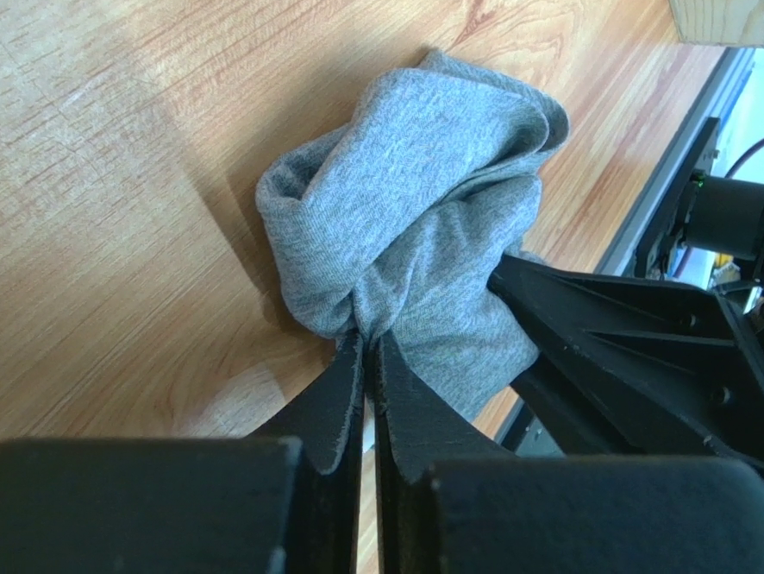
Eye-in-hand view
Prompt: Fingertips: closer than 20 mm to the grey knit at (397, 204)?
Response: no

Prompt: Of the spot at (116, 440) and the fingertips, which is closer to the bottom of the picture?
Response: the spot at (116, 440)

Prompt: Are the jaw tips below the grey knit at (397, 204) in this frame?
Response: yes

